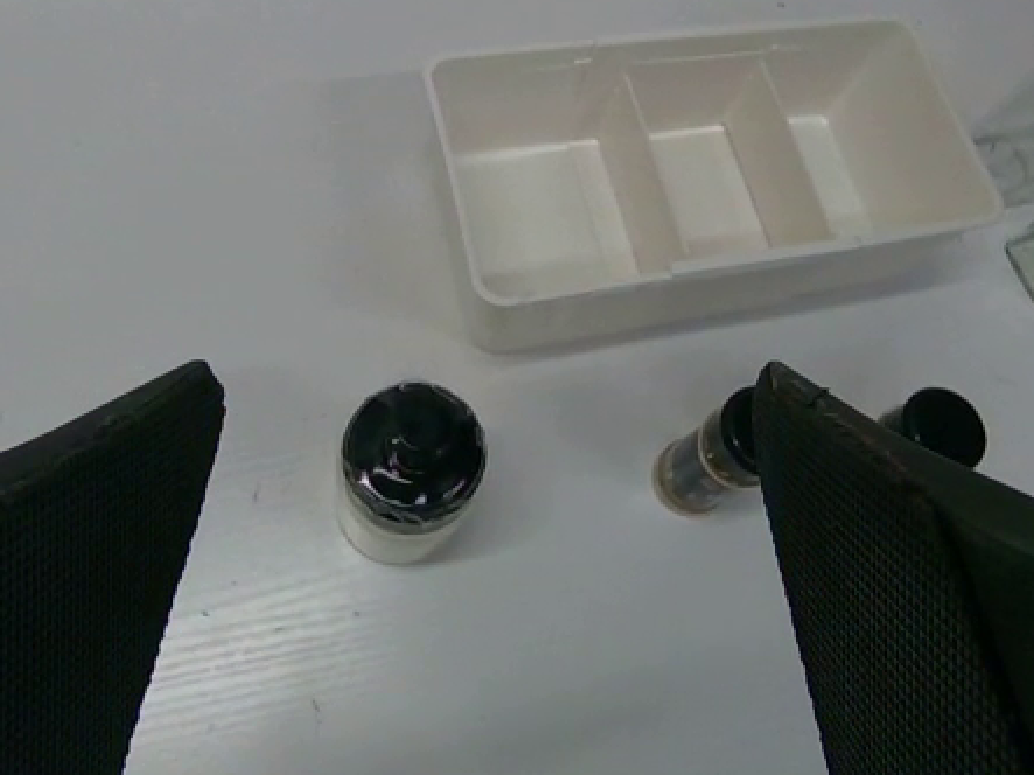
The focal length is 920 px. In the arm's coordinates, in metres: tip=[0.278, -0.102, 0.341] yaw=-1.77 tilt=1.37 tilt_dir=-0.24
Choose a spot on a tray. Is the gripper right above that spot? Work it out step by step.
Tray: at (685, 297)
Where the gripper would land: (377, 620)
Gap right in the image ≈ 0.147 m
Gap up in the image ≈ 0.161 m
Image right, in the arm's axes = (cos(yaw), sin(yaw)) = (cos(-1.77), sin(-1.77)) = (-0.198, -0.980)
Image up, in the arm's axes = (-sin(yaw), cos(yaw)) = (0.980, -0.198)
Move = gap right · image right + gap up · image up = 0.147 · (-0.198, -0.980) + 0.161 · (0.980, -0.198) = (0.129, -0.176) m
Target = tip + move = (0.278, -0.102) + (0.129, -0.176) = (0.407, -0.278) m
Distance to move = √(0.129² + (-0.176)²) = 0.218 m
Lined up (within 0.02 m)? 0.218 ≥ 0.02, so no
